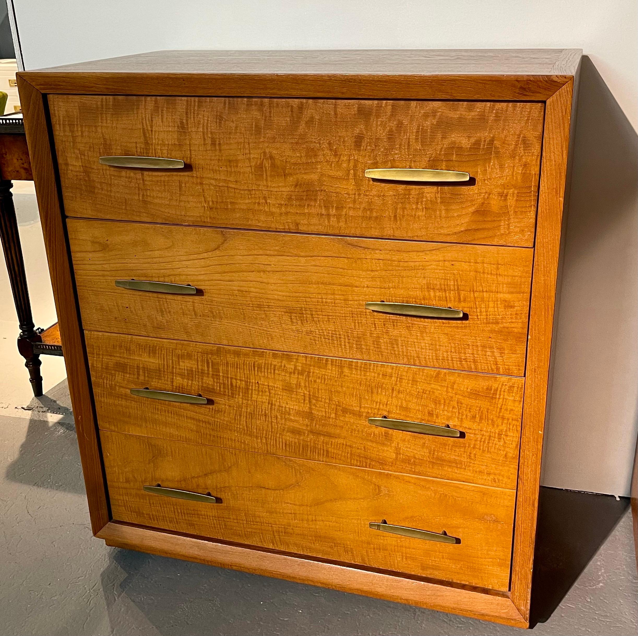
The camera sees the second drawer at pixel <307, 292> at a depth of one hundred eighty-seven centimetres.
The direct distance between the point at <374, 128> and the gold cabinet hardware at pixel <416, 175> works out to ten centimetres.
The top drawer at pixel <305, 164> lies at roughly one hundred seventy-eight centimetres from the camera.
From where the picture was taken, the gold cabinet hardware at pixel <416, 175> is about one hundred seventy-three centimetres away.
